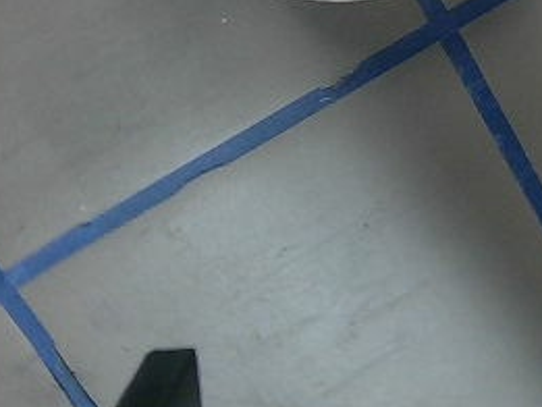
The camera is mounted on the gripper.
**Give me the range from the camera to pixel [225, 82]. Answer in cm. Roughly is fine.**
~45 cm

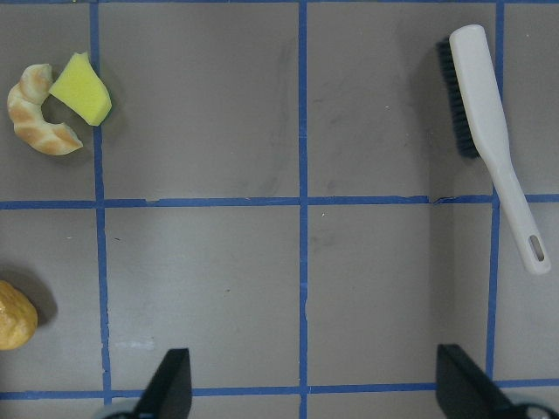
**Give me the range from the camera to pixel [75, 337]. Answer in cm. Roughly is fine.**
~50 cm

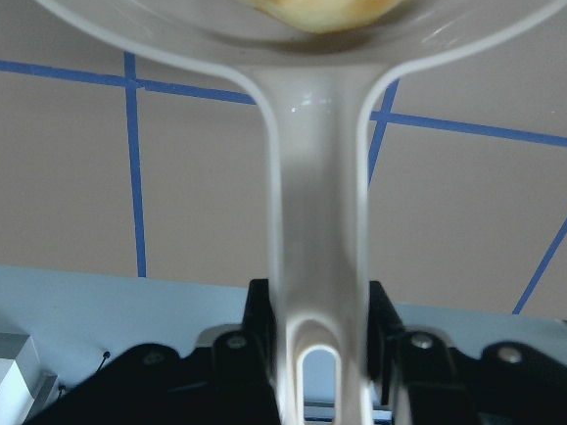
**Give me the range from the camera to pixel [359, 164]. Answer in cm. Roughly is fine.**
~14 cm

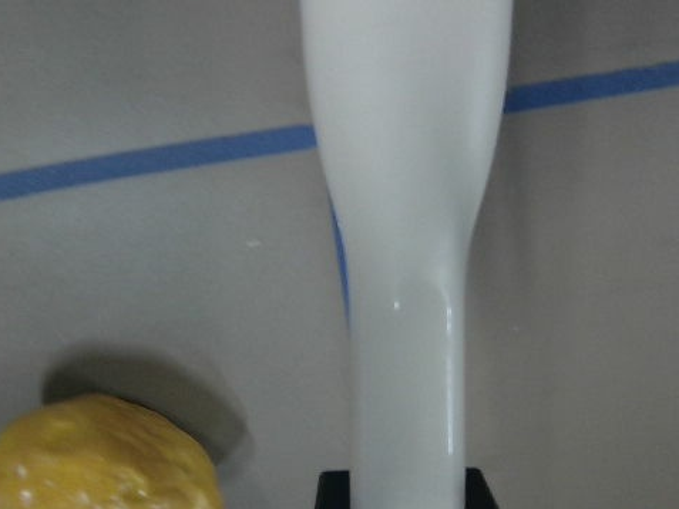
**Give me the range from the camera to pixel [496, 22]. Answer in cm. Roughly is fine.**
~11 cm

